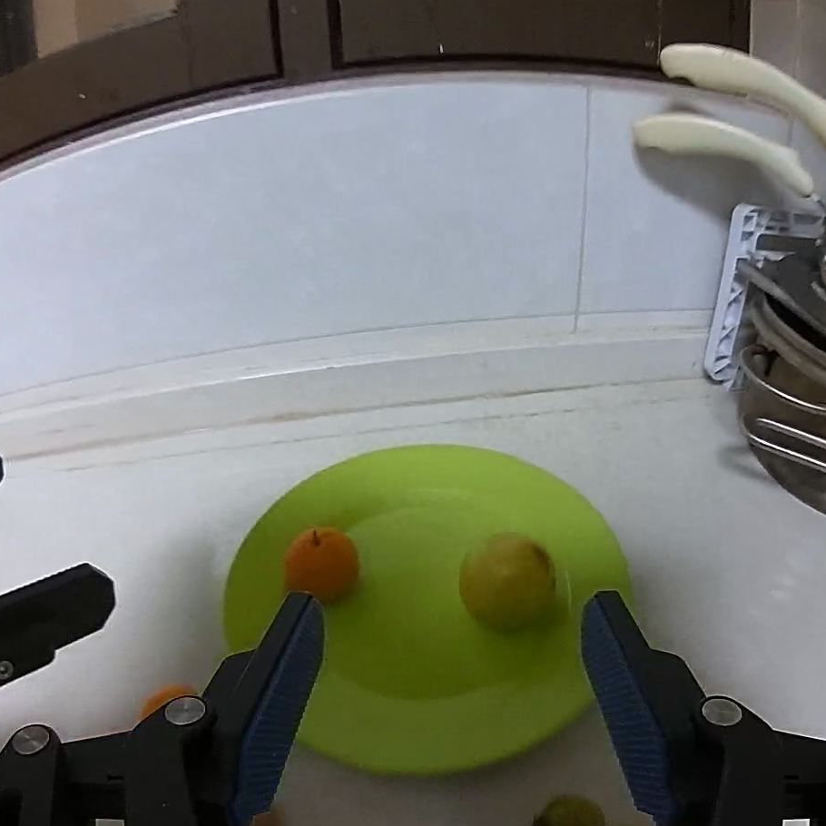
> For a 0.071 meters opening, is the yellow-green fruit located at (507, 574) narrow enough? Return a boolean.
True
> How far is it from the yellow-green fruit located at (507, 574) over to the plate located at (417, 689)? No need to be exact. Use a full sentence.
In the real scene, the yellow-green fruit located at (507, 574) and the plate located at (417, 689) are separated by 0.07 meters, point to point.
